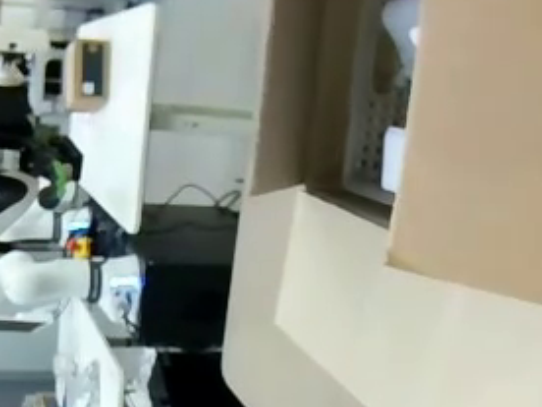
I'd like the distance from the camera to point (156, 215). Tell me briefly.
The estimated depth of point (156, 215) from the camera is 244cm.

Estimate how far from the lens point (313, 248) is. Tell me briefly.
From the viewpoint of this photo, point (313, 248) is 57cm away.

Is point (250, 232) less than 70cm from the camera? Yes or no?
No

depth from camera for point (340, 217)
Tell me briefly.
Along the camera's viewing axis, point (340, 217) is 54cm out.

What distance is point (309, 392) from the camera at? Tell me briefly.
Along the camera's viewing axis, point (309, 392) is 78cm out.

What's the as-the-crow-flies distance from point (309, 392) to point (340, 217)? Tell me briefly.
The real-world distance between point (309, 392) and point (340, 217) is approximately 31cm.

